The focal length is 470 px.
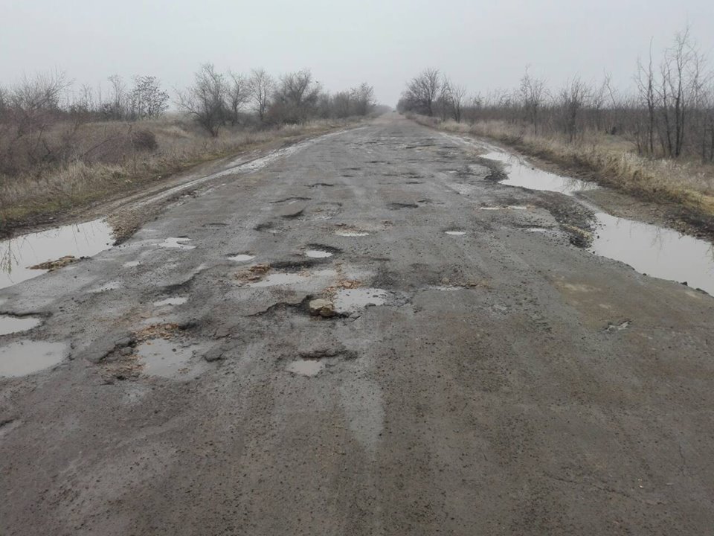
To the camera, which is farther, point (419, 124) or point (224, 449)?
point (419, 124)

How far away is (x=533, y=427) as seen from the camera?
276 cm

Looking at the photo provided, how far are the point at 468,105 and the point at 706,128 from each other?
100 feet

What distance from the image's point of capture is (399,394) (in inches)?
122

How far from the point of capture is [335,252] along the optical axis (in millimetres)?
5953

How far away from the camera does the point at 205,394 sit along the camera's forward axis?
3166mm

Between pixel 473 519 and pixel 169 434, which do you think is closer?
pixel 473 519

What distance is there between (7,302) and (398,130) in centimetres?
2775

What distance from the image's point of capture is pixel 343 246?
6191mm

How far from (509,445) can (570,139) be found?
61.7 feet

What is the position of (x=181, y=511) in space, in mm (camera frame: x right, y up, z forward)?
(-835, -1153, 2252)

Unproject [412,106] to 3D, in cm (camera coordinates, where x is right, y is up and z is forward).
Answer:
(778, 2262, 6662)

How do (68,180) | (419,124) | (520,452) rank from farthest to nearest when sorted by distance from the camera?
(419,124) > (68,180) > (520,452)

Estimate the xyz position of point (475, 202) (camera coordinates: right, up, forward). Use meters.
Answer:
(2.16, 1.20, 8.63)

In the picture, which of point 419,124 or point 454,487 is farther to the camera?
point 419,124

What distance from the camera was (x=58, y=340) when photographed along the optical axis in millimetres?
3930

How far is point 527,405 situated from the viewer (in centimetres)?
296

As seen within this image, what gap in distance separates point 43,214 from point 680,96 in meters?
18.8

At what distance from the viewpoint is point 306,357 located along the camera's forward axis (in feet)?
11.8

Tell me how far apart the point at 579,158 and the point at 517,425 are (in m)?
12.0

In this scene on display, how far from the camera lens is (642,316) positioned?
412cm

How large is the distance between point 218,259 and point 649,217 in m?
6.78

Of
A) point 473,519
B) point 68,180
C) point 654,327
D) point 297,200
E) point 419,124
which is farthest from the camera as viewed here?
point 419,124
